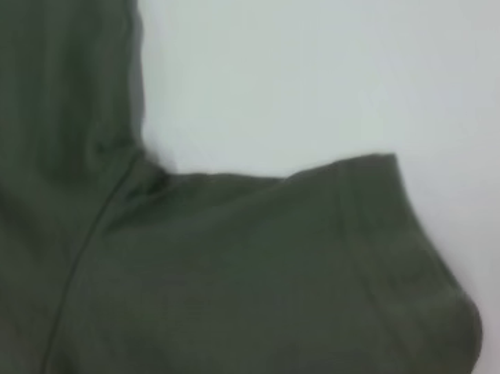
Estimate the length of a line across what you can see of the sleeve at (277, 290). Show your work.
True size ≈ 12.9 cm
Opposite edges: (72, 290), (462, 290)
Apparent size = 462 - 72 = 390 px
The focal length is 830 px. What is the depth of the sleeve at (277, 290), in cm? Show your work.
Distance = focal length · true size / apparent size = 830 · 12.9 / 390 = 27.5 cm
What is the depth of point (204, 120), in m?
0.314
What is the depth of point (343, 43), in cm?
31.1
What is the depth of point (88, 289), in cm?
28.9
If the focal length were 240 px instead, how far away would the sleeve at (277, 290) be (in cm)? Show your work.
Distance = focal length · true size / apparent size = 240 · 12.9 / 390 = 7.9 cm
